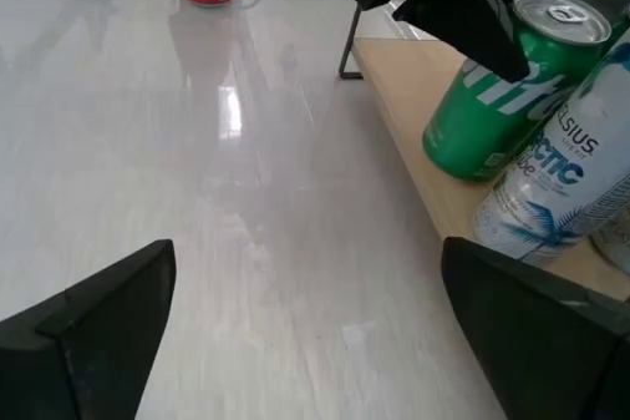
**Find the offset of the green can at 491,112 from the fingertip point, expressed in the gripper frame. Round it.**
right 0.13 m, up 0.01 m, forward 0.17 m

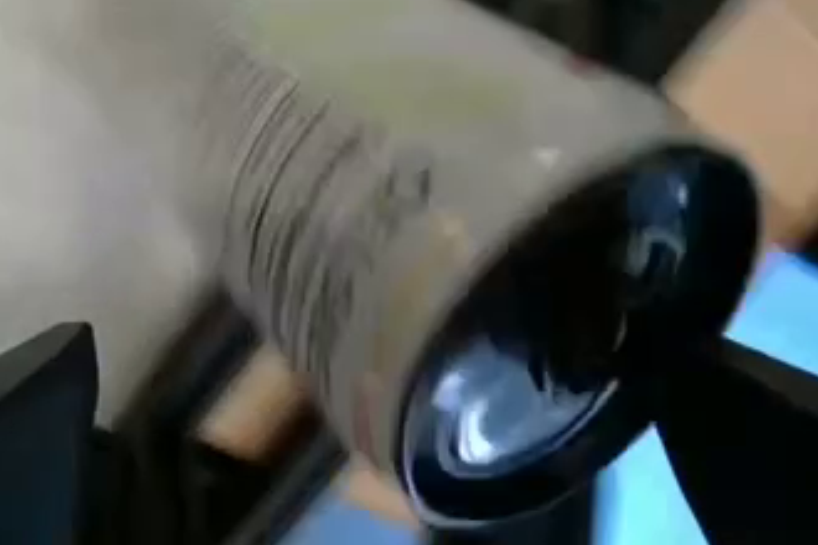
**Find the offset of the canned beverage at 472,219 from the fingertip point, expressed in the gripper frame. Round it.**
right 0.01 m, up 0.03 m, back 0.02 m

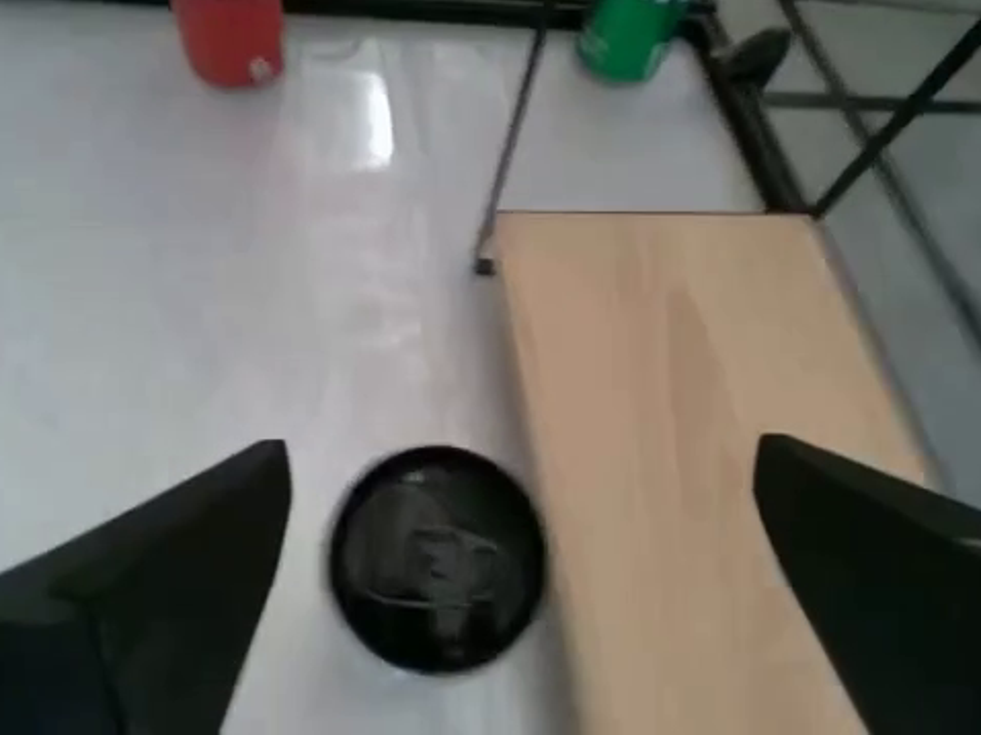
**Find the offset of the can at 631,25 from the fingertip point, expressed in the gripper frame. Round it.**
right 0.11 m, up 0.11 m, forward 0.41 m

